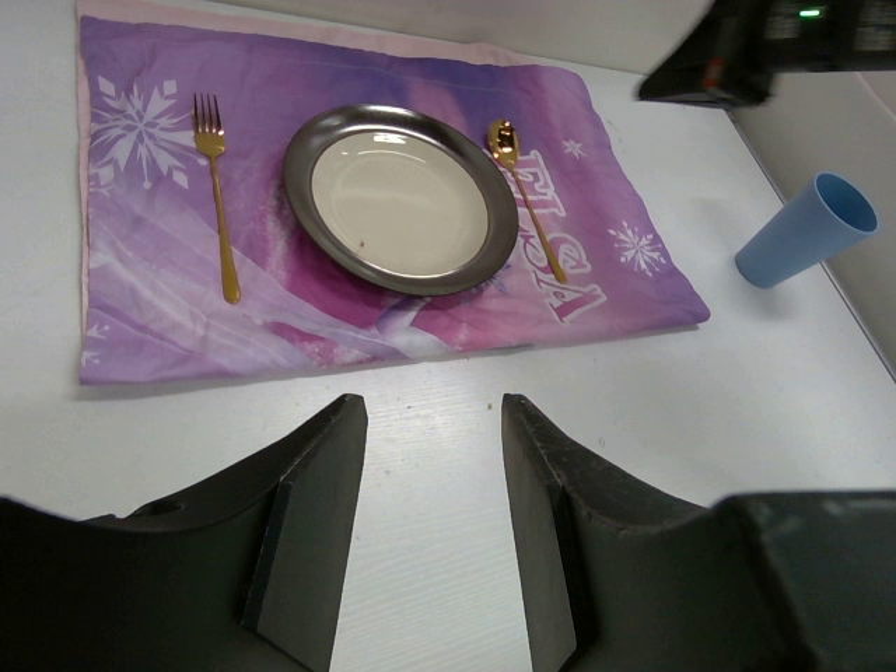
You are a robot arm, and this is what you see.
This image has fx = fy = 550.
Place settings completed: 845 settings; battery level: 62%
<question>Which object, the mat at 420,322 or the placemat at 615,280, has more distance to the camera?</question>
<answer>The placemat is further.</answer>
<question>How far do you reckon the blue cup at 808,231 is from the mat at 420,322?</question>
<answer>0.447 m</answer>
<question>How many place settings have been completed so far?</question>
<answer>So far, 845 place settings have been completed.</answer>
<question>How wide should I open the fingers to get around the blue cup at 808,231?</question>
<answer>Probably around 0.072 m.</answer>
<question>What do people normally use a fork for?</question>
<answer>Picking up and eating food</answer>
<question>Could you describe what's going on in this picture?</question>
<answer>A place setting is laid out on a white surface, with a plate between a gold fork and a gold spoon on a purple and pink cloth decorated with snowflakes. A blue cup stands off to the right. Dark gripper fingers reach in from the bottom, and part of another dark device shows at the top right.</answer>
